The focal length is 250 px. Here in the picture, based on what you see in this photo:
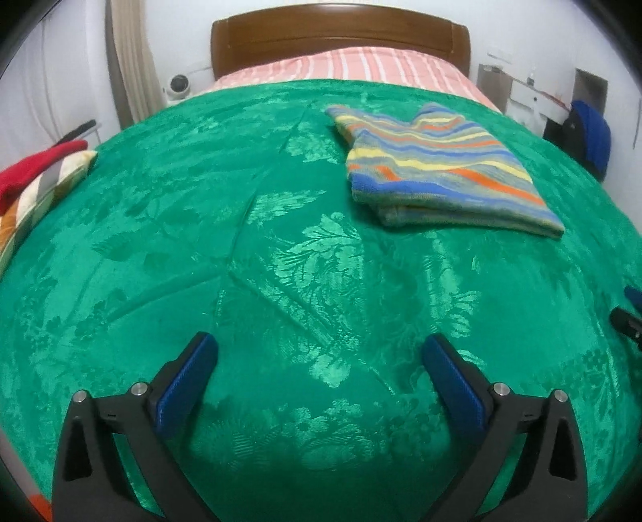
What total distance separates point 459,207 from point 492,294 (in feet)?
0.194

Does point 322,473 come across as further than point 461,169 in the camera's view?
No

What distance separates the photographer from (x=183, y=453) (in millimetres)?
63

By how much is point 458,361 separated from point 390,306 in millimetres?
40

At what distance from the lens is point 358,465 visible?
63mm

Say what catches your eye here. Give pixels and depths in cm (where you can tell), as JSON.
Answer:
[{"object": "curved brown wooden headboard", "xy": [341, 36]}, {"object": "beige curtain", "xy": [133, 60]}, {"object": "checked cushion", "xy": [43, 188]}, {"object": "blue cloth", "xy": [593, 136]}, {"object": "striped garment", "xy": [437, 160], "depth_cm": 17.0}]

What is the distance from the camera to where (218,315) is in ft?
0.329

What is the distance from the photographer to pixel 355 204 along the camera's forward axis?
15.4 cm

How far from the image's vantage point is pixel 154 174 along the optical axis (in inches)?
8.33

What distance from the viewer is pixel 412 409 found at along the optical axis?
0.075 m

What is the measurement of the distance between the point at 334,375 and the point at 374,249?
6.8 centimetres

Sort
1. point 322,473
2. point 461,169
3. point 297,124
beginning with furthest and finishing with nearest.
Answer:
point 297,124, point 461,169, point 322,473

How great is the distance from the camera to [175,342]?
90 millimetres

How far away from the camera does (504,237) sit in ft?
0.438

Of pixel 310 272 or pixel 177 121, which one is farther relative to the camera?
pixel 177 121

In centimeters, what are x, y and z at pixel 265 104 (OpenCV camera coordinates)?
(-10.3, -32.2, 41.0)

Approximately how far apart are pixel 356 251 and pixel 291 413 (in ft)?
0.273

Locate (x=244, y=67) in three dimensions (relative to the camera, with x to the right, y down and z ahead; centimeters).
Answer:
(-49.0, -132.9, 120.4)
